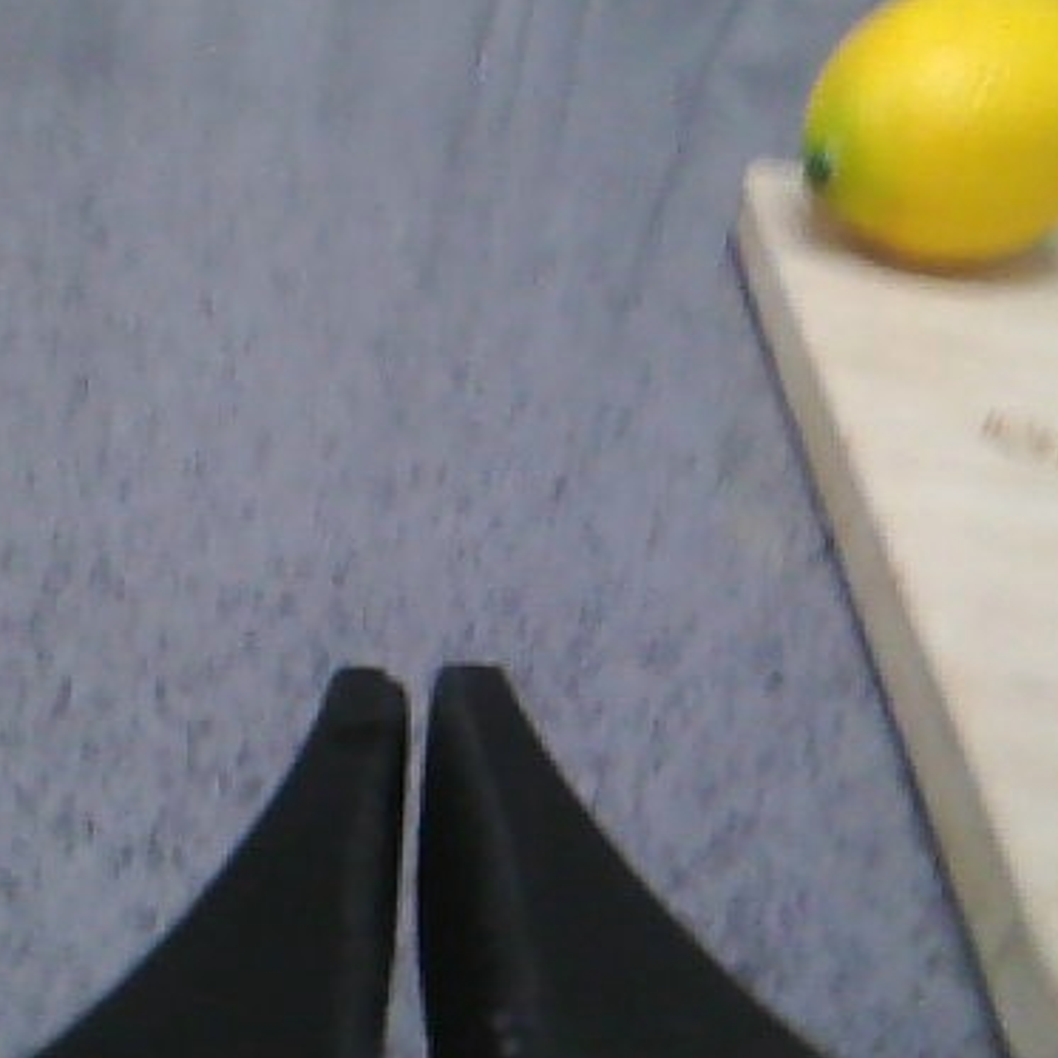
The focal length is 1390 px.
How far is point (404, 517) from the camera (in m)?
0.27
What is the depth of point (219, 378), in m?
0.31
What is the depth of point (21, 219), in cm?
36.3
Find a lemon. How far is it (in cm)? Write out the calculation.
Pixel: (971, 112)
Edge pixels: (885, 3), (1054, 227)
Apparent size = √((1054 - 885)² + (227 - 3)²) = 281 px
True size ≈ 7.0 cm
Depth = focal length × true size / apparent size = 1390 × 7.0 / 281 = 34.6 cm
